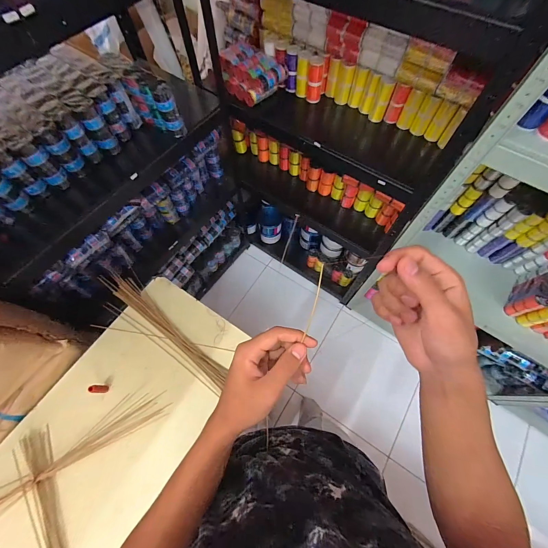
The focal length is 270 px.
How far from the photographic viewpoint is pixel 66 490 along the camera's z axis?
57.7 centimetres

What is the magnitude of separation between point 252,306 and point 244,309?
0.054m

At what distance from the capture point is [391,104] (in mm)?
761

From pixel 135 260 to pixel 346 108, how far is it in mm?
923

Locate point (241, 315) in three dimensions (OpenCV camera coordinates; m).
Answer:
(-0.188, 0.240, 1.546)

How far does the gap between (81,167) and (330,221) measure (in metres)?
0.923

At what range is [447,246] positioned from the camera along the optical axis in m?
1.033

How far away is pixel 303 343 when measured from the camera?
1.018 feet

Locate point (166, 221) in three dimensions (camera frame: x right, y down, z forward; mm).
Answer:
(-424, -206, 1050)

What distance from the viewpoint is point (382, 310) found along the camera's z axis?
0.954 feet

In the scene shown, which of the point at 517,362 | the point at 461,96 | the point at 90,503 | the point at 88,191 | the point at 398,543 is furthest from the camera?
the point at 517,362

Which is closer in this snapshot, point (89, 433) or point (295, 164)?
point (89, 433)

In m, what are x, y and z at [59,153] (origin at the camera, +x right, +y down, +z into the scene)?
(-0.519, -0.291, 0.645)

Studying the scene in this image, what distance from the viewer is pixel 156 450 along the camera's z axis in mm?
611

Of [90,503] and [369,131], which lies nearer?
[90,503]

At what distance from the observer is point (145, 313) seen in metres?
0.738

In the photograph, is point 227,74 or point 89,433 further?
point 227,74

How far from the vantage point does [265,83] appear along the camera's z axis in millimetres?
781

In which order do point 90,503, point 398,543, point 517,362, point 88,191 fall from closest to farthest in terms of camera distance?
point 398,543
point 90,503
point 88,191
point 517,362

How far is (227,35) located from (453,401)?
44.96 inches

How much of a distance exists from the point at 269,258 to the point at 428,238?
85.2 centimetres

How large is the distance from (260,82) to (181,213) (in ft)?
1.758

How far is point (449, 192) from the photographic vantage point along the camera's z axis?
622mm
